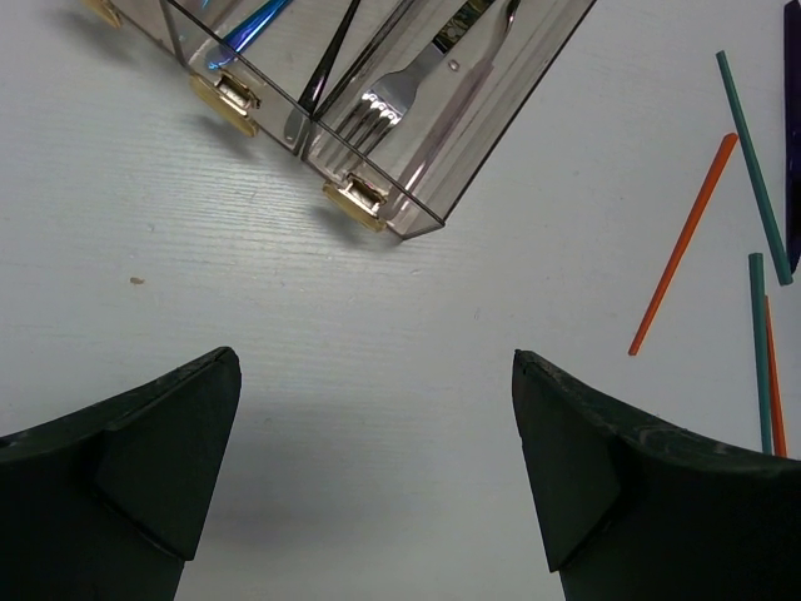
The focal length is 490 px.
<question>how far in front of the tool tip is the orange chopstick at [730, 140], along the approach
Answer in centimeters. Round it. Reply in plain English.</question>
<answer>Along the tool axis, the orange chopstick at [730, 140] sits beyond the tool tip by 25 cm.</answer>
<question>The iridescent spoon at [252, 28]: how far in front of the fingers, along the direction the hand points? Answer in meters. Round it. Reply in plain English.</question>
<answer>The remaining forward travel before the fingers are even with the iridescent spoon at [252, 28] is 0.21 m.</answer>
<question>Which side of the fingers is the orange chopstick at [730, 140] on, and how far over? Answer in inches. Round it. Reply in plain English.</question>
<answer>Measured left/right from the fingertips, the orange chopstick at [730, 140] sits 10 in right.</answer>
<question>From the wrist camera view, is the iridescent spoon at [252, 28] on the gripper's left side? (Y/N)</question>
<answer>Y</answer>
